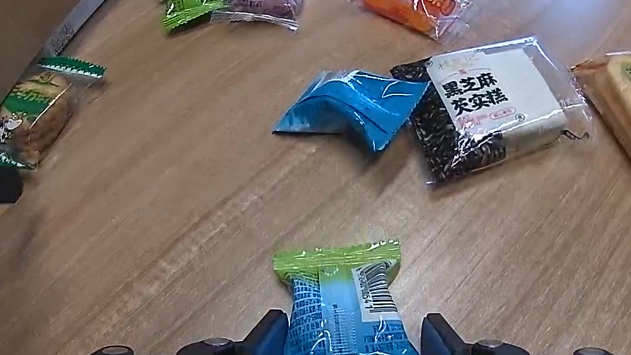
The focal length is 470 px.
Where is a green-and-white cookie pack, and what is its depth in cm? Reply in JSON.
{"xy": [33, 108], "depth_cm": 22.1}
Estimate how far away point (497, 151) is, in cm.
19.8
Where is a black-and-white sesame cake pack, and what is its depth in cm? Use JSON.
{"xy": [486, 108], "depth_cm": 20.1}
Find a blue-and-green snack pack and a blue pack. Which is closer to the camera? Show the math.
Blue-and-green snack pack: at (341, 328), depth: about 13.7 cm
Blue pack: at (353, 101), depth: about 20.0 cm
Depths: 13.7 < 20.0
Answer: blue-and-green snack pack
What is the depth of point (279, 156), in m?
0.218
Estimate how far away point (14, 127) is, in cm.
21.3
